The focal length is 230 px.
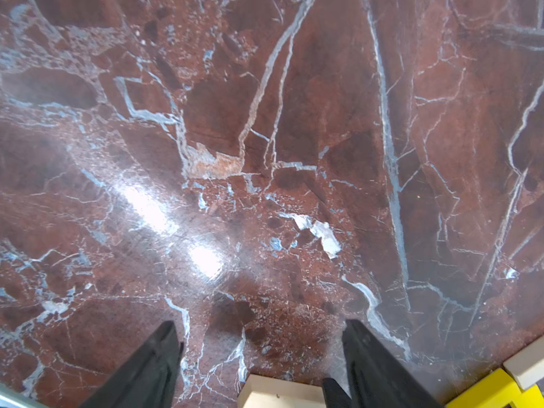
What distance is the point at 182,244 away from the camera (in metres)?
0.144

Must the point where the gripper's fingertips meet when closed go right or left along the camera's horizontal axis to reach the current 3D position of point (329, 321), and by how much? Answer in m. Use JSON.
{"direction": "right", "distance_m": 0.051}

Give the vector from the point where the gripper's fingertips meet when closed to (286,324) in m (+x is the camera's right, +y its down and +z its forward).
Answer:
(0.016, 0.040, 0.087)

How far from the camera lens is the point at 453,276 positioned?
202 mm

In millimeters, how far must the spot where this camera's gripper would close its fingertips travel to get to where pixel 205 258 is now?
70

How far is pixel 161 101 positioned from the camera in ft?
0.385

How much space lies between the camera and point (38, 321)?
0.462 feet

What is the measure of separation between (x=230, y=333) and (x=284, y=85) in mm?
166

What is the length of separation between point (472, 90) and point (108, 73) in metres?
0.212

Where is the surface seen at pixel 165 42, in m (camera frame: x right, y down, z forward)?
(-0.053, -0.075, 0.110)

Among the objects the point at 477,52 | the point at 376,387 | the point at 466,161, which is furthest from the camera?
the point at 466,161

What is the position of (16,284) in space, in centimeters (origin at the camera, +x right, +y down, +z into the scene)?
(-15.6, 4.6, 13.1)

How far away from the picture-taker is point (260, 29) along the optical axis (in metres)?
0.117

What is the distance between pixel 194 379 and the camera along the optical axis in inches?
7.15

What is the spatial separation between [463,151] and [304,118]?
4.62 inches

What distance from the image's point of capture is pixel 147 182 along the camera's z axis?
0.128m

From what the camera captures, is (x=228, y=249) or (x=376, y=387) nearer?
(x=376, y=387)

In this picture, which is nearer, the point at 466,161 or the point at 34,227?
the point at 34,227

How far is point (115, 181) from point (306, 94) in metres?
0.118

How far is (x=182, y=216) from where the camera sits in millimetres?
139

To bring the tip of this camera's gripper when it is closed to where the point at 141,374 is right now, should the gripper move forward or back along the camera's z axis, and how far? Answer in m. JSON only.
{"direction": "back", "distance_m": 0.029}

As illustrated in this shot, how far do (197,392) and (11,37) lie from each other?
9.50 inches

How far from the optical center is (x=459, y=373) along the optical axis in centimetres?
25.0

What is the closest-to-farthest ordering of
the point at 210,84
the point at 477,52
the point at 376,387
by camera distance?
1. the point at 376,387
2. the point at 210,84
3. the point at 477,52

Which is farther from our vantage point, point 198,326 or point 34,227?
point 198,326

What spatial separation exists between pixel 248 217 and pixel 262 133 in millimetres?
50

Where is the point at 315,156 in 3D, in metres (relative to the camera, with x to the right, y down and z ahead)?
(0.027, -0.028, 0.144)
